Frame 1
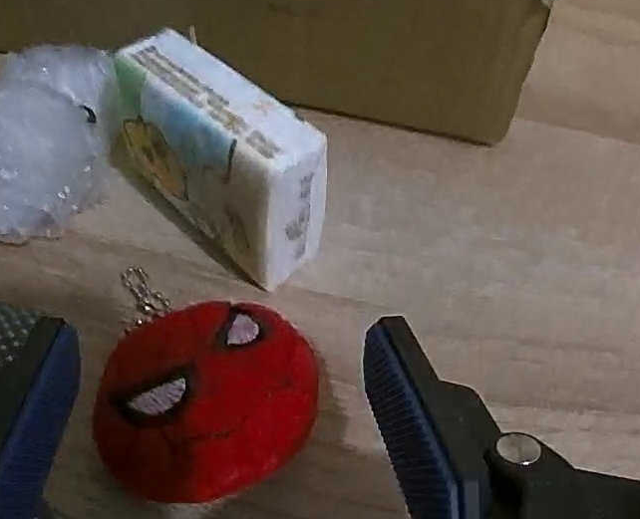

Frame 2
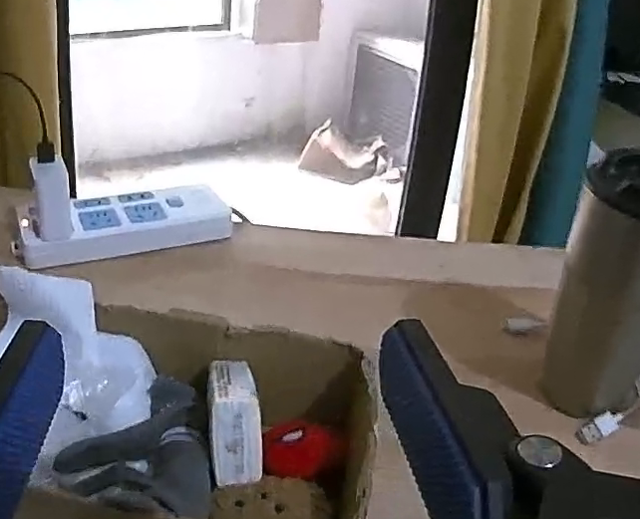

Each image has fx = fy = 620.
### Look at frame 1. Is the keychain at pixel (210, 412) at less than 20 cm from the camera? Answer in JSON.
{"value": true}

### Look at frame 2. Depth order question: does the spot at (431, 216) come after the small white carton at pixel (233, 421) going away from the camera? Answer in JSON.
{"value": true}

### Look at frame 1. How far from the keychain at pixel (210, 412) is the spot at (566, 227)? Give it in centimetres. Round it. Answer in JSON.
{"value_cm": 13}

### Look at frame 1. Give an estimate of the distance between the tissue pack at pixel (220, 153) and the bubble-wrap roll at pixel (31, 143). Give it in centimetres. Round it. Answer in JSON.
{"value_cm": 6}

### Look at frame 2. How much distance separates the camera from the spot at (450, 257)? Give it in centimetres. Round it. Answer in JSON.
{"value_cm": 56}

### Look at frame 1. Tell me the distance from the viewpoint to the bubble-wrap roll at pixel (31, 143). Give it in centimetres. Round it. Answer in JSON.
{"value_cm": 15}

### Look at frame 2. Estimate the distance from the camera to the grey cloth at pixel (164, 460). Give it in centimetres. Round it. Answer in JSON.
{"value_cm": 27}

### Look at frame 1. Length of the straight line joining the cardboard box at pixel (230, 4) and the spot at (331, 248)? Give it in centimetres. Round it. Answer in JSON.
{"value_cm": 8}

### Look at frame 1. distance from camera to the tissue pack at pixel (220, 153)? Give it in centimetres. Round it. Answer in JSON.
{"value_cm": 14}

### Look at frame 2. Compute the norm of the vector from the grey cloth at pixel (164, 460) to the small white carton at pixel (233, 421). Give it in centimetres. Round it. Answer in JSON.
{"value_cm": 4}

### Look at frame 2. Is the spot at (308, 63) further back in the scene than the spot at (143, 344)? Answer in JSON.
{"value": true}

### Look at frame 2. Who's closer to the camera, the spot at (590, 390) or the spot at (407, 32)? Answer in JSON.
{"value": "spot at (590, 390)"}

